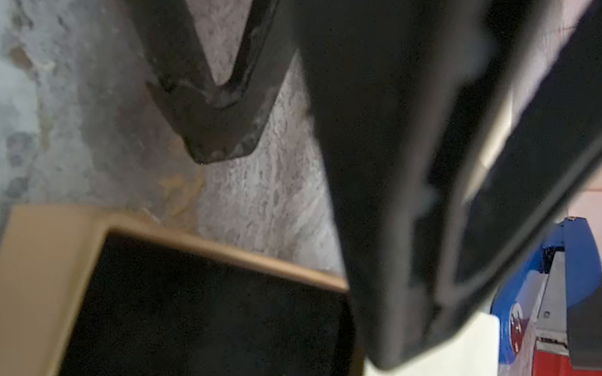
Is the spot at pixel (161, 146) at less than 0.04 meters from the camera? No.
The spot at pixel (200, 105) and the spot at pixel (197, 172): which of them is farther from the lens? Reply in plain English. The spot at pixel (197, 172), it's more distant.
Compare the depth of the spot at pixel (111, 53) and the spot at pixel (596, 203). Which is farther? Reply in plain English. Looks like the spot at pixel (596, 203).
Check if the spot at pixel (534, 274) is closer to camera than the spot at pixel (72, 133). No.
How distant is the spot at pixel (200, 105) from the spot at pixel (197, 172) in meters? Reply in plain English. Around 0.03 meters.
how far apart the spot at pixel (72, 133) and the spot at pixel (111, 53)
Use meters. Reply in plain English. Somewhere around 0.02 meters.
